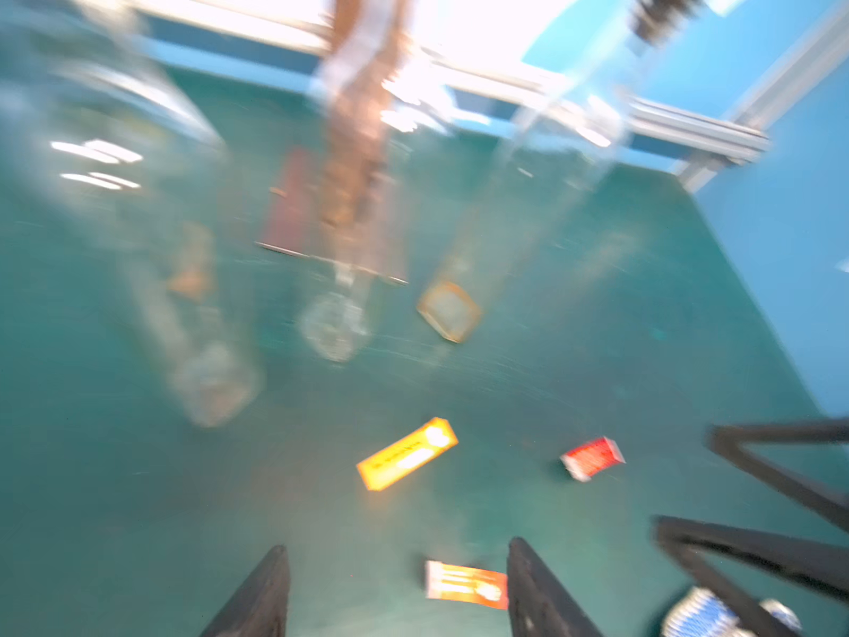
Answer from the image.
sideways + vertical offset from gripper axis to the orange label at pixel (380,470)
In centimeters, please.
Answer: Left: 1.3 centimeters, down: 11.8 centimeters
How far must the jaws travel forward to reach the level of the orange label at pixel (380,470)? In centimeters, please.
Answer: 14.5 centimeters
